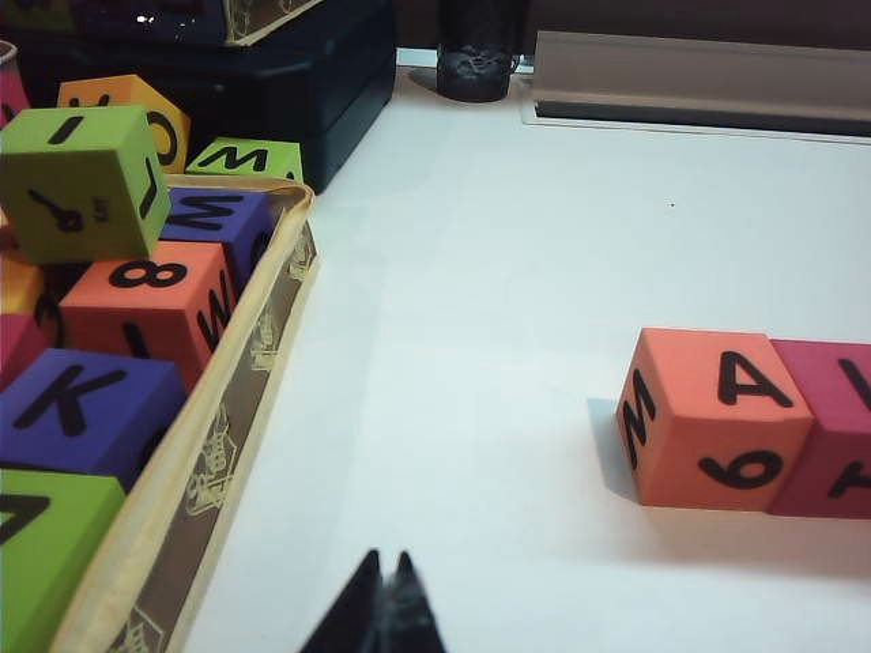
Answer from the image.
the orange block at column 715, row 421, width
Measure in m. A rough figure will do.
~0.08 m.
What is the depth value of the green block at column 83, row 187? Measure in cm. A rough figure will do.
~25 cm.
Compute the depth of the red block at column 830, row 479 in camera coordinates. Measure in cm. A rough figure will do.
~23 cm.
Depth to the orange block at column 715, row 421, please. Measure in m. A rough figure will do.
~0.22 m.
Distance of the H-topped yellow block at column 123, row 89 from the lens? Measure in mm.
~349 mm.
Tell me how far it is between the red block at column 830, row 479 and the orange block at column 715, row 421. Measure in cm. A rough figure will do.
~6 cm.
